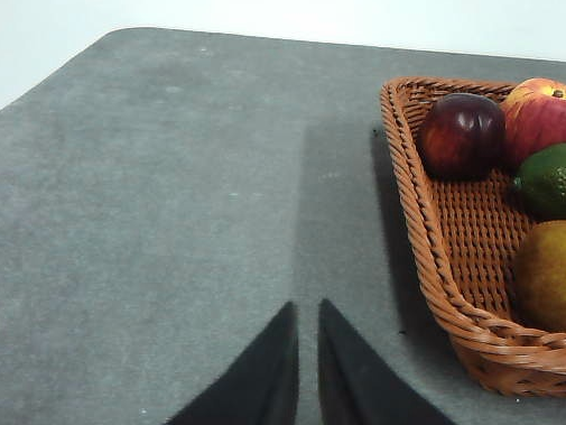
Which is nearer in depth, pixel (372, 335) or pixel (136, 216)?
pixel (372, 335)

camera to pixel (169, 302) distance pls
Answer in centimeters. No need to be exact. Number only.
28

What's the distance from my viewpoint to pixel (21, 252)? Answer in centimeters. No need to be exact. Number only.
31

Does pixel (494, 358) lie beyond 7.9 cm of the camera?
Yes

